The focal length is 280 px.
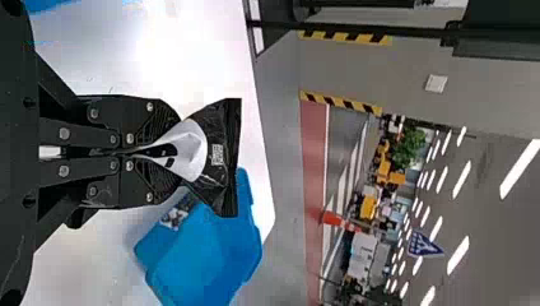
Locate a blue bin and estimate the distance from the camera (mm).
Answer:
(206,255), 611 mm

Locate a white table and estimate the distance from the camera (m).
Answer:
(215,63), 0.475 m

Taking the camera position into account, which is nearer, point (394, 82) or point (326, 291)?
point (394, 82)

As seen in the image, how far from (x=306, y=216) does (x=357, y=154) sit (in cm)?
325.4

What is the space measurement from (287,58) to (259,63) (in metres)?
0.45

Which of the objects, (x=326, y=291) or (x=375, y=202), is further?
(x=375, y=202)

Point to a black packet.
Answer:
[222,160]

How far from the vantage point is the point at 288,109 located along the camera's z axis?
2680mm

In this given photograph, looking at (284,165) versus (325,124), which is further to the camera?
(325,124)

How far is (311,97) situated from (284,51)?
1.999ft

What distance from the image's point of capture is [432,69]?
206.4 centimetres

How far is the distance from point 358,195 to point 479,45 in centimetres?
760.8

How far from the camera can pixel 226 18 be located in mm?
469

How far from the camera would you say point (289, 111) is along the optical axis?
8.917ft

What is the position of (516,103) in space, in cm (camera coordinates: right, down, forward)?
(174.3, -34.1, 193.3)

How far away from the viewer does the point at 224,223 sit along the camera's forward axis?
623 mm

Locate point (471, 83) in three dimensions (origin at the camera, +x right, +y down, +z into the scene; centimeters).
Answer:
(147.0, -50.0, 199.1)

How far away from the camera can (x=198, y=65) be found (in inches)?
17.36

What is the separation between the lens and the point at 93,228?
353mm

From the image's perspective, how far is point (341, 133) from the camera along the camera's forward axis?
490.9 cm
